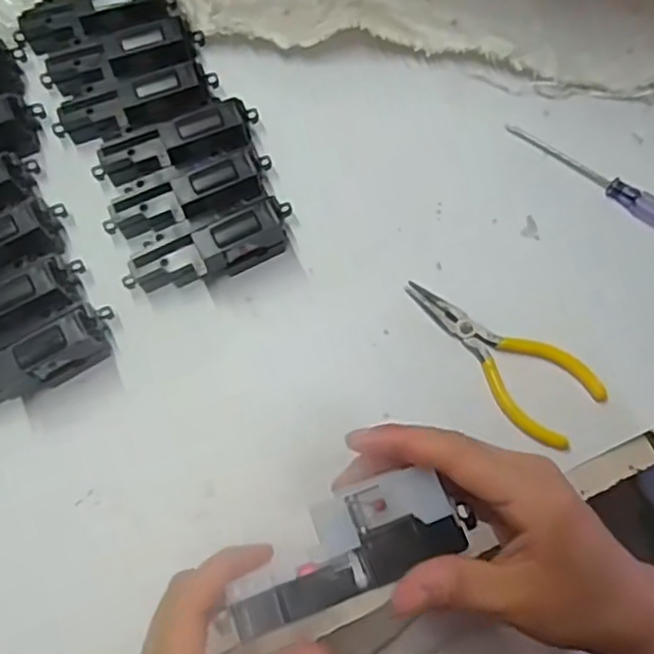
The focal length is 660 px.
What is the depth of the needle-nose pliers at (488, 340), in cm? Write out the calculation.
Edge pixels: (405, 286), (606, 400)
Actual size parallel to the image plane ≈ 13.6 cm
Size in the image = √((606 - 405)² + (400 - 286)²) = 231 px
Depth = focal length × actual size / size in the image = 660 × 13.6 / 231 = 38.9 cm
